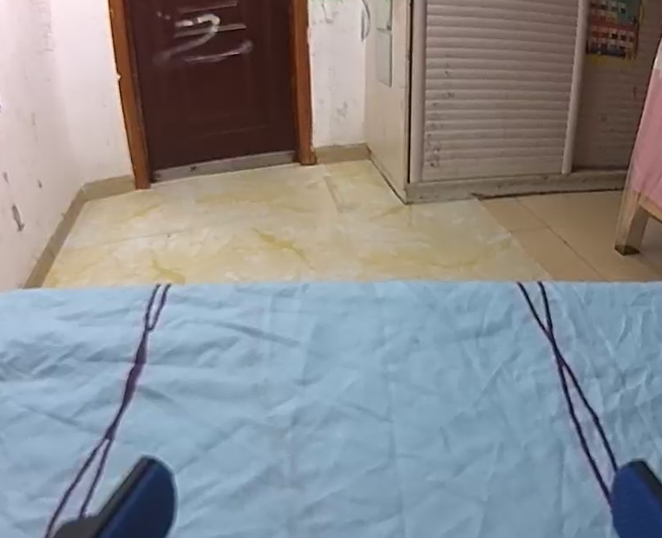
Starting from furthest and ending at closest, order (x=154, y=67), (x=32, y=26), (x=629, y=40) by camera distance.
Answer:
(x=154, y=67) > (x=629, y=40) > (x=32, y=26)

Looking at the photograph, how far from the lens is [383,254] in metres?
1.841

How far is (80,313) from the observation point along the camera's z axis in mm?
279

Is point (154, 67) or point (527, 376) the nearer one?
point (527, 376)

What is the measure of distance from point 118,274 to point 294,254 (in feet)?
2.127

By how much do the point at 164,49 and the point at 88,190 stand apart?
30.61 inches

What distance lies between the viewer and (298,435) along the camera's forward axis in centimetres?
20.2

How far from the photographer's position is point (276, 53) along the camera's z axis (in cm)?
238.6

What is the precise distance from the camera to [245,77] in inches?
95.28

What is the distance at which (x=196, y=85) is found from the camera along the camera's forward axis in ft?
7.849

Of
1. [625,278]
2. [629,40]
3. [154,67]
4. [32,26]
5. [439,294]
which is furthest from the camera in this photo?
[154,67]

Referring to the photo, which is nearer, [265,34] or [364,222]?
[364,222]

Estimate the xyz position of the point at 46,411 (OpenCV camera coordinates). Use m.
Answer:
(-0.133, 0.061, 0.215)

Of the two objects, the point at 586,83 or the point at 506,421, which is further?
the point at 586,83

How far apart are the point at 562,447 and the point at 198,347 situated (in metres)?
0.170

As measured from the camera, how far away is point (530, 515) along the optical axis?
0.530ft

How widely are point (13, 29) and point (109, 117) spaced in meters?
0.766

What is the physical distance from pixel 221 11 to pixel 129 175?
904mm

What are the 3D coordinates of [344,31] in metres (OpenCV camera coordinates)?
(0.041, -1.117, 2.344)

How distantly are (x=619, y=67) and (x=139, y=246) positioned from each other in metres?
2.187

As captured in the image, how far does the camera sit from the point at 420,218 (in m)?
2.061

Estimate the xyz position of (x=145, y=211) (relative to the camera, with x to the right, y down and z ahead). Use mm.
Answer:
(-834, -269, 2296)

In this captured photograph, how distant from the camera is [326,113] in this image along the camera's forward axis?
2.562 metres
